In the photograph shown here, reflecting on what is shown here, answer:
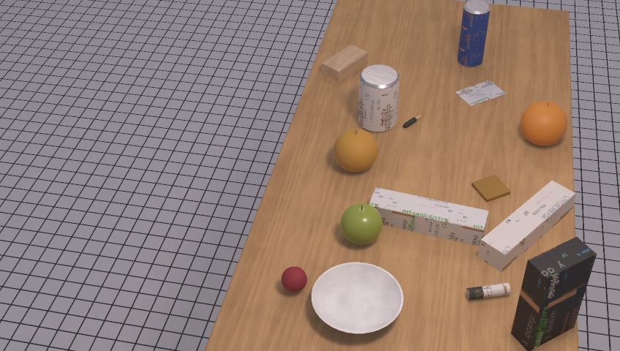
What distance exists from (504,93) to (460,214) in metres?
0.413

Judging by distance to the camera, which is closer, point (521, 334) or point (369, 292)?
point (521, 334)

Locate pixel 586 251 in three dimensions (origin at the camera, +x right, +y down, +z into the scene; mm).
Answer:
(375, 104, 1124)

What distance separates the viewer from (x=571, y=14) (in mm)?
3464

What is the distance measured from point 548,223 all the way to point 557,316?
0.734ft

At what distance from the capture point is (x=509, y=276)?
130.4cm

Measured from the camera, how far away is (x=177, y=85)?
3125 millimetres

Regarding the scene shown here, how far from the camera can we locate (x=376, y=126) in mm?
1565

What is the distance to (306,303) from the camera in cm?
127.1

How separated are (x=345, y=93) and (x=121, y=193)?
123.9 cm

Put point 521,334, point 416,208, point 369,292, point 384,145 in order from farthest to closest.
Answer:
point 384,145 → point 416,208 → point 369,292 → point 521,334

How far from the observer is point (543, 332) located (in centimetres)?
118.2

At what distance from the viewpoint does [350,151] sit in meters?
1.447

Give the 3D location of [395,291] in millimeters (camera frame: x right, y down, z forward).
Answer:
(130, 176, 1257)

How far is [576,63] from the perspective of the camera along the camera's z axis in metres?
3.190

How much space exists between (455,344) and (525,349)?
0.326 feet

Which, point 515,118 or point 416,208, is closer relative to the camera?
point 416,208
